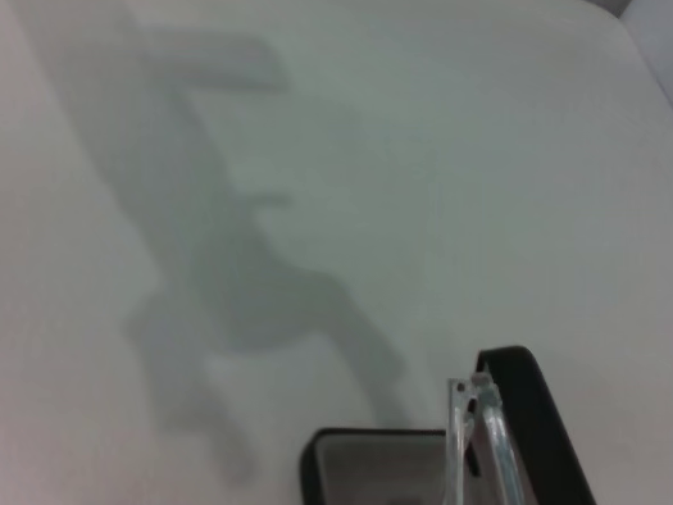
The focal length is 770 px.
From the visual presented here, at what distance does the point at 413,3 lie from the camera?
58.1 cm

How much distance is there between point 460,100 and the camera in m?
0.522

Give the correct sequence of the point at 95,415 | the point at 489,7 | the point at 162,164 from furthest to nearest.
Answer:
1. the point at 489,7
2. the point at 162,164
3. the point at 95,415

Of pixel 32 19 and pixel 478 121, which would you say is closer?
pixel 32 19

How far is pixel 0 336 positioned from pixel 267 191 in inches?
5.69

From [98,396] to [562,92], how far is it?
437 mm

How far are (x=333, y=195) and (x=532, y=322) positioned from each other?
120 mm

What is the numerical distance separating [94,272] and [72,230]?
0.074 feet

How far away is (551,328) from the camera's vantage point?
397 millimetres

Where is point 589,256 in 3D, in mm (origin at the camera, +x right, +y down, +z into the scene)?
(148, 3, 456)

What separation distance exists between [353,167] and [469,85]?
0.157 m

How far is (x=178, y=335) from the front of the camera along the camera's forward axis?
30.5cm

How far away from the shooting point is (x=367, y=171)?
0.429 metres

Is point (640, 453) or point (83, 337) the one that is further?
point (640, 453)

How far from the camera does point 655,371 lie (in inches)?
16.09

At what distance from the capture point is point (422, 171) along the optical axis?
1.476 feet

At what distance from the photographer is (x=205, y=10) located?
46.6 centimetres

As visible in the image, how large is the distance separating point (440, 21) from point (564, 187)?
0.169m

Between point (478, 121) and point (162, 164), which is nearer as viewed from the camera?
point (162, 164)

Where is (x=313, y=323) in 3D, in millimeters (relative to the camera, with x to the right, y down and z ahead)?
(-10, 31, 336)

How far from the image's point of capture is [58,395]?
272mm

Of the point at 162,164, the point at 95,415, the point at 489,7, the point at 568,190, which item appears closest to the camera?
the point at 95,415

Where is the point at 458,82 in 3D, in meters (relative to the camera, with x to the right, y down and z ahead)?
(0.084, -0.117, 0.535)
